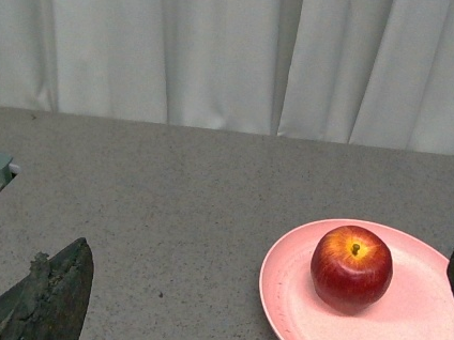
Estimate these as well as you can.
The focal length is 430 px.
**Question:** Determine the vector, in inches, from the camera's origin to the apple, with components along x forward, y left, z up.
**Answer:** (15.8, -4.6, -3.4)

